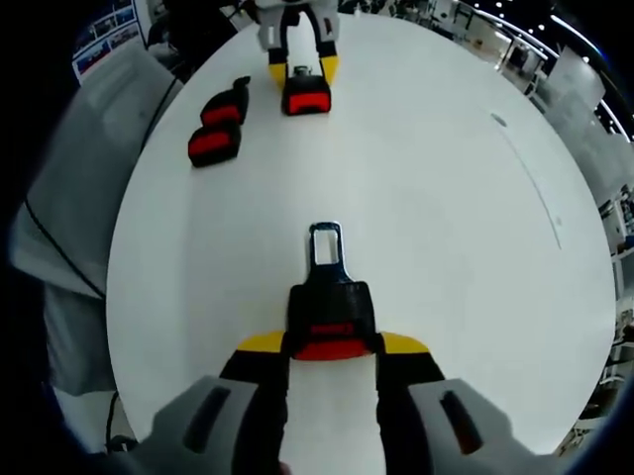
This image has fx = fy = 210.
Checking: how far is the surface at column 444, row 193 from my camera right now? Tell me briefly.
Somewhere near 179 millimeters.
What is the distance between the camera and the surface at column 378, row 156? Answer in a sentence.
I'd estimate 192 millimeters.
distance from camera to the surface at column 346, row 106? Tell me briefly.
About 223 millimeters from the camera.
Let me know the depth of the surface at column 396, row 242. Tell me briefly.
Depth: 161 millimeters.
